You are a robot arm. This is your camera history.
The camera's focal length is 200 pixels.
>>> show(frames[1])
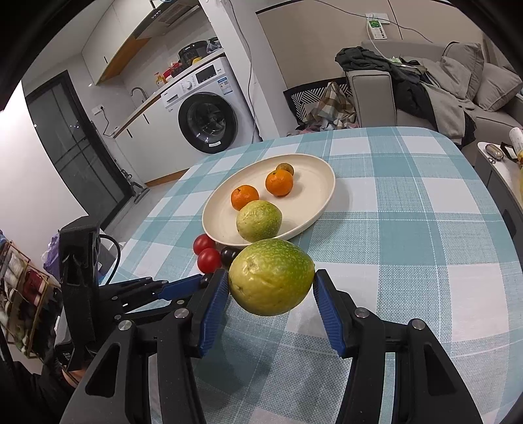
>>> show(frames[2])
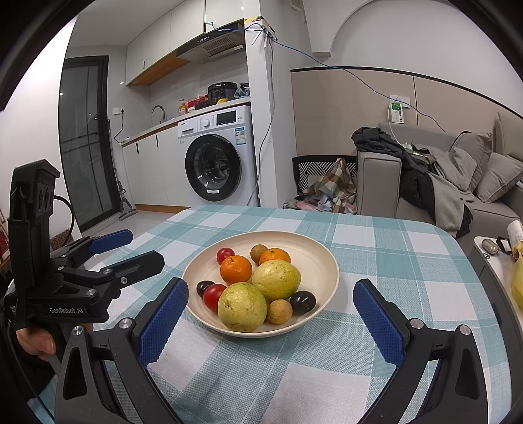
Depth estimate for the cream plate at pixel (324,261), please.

25.4 cm

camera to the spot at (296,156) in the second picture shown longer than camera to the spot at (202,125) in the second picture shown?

Yes

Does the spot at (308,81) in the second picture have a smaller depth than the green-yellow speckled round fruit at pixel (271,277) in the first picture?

No

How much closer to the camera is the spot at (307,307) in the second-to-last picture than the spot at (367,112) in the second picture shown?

100.3 cm

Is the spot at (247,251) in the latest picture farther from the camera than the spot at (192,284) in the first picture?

Yes

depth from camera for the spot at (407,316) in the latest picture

16.5 cm

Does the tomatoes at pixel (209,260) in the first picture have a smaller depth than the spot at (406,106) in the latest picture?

Yes

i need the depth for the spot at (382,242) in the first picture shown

17.8 cm

